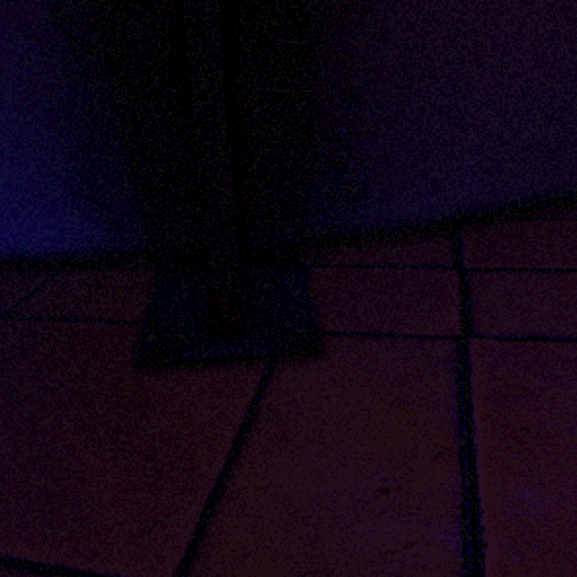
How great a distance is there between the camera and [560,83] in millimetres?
2113

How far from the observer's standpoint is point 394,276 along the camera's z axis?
197 centimetres

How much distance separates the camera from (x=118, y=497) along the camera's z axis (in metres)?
1.07

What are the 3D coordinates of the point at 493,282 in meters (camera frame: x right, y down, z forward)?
(0.56, 0.01, 1.89)

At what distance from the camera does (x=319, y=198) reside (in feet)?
7.00

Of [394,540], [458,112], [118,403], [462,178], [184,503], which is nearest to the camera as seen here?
[394,540]

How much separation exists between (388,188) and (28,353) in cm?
123

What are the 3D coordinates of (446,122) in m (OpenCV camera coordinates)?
(0.44, -0.45, 2.05)

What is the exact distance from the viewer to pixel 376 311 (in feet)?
5.75

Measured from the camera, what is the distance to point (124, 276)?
2.10m

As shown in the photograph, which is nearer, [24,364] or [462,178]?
[24,364]

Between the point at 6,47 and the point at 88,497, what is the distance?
1279mm

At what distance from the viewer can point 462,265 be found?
2.02 meters

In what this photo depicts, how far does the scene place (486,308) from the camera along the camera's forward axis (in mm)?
1742

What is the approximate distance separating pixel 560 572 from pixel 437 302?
0.95 meters

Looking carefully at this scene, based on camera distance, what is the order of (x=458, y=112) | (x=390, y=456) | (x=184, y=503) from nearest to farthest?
1. (x=184, y=503)
2. (x=390, y=456)
3. (x=458, y=112)

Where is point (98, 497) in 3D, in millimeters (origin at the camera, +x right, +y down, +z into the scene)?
(-352, 387, 1074)

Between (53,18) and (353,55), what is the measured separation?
79 centimetres

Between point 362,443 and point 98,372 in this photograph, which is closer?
point 362,443

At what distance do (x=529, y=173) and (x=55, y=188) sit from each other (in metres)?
1.55

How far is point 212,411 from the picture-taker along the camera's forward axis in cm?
133

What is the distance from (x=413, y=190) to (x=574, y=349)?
84 centimetres

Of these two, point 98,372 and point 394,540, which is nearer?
point 394,540
